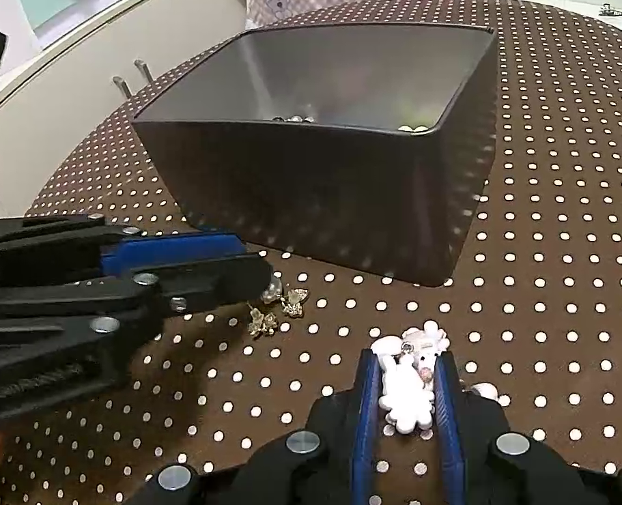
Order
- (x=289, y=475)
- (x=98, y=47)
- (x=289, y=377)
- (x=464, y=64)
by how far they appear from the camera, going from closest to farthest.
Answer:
(x=289, y=475)
(x=289, y=377)
(x=464, y=64)
(x=98, y=47)

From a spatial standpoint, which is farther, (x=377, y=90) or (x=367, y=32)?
(x=377, y=90)

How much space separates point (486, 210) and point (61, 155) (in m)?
0.785

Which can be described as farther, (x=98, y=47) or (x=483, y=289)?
(x=98, y=47)

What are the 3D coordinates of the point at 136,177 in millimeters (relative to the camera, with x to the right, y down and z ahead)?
(-123, -51, 272)

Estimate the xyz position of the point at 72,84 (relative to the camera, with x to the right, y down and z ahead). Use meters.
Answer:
(-0.476, -0.312, 0.674)

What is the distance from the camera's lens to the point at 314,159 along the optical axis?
0.132 meters

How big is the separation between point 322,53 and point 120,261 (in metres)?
0.140

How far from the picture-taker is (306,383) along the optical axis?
14.1cm

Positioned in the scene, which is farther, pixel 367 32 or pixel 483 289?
pixel 367 32

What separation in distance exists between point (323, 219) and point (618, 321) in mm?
114

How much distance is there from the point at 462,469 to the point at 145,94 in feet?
1.390

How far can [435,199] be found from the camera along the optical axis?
0.123 m

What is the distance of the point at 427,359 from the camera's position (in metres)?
0.126

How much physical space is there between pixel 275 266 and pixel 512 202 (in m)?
0.107

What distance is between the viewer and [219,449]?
0.133 meters

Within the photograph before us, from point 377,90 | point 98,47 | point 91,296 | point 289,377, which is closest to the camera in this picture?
point 91,296

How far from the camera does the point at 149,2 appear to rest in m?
0.761

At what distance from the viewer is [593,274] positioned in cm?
13.3

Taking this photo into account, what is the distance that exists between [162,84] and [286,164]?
32.0 centimetres

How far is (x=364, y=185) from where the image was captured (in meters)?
0.130

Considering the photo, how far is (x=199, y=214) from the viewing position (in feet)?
0.659

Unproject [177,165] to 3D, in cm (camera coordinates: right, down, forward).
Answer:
(-6.0, -3.7, 17.7)
